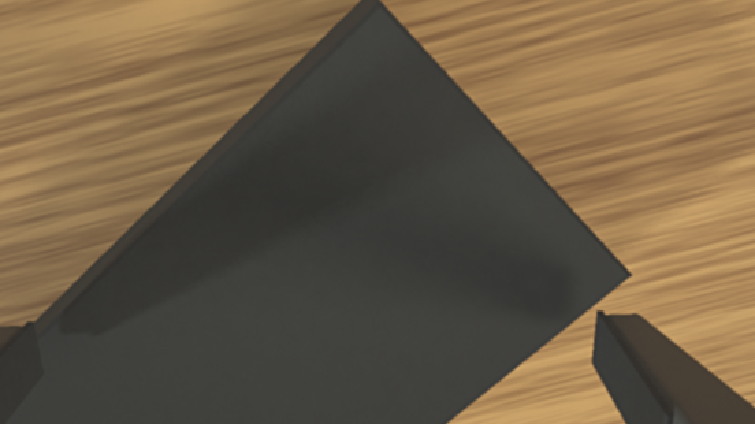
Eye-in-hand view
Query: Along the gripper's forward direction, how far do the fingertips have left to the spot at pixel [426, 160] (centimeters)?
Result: 0.8 centimeters
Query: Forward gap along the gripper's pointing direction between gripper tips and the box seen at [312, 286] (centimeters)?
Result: 0.7 centimeters
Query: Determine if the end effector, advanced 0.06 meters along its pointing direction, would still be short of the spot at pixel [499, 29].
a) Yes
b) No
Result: b
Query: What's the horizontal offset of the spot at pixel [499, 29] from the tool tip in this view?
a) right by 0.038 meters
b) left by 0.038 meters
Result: a
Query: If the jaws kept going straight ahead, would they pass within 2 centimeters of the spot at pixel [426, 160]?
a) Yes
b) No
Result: b
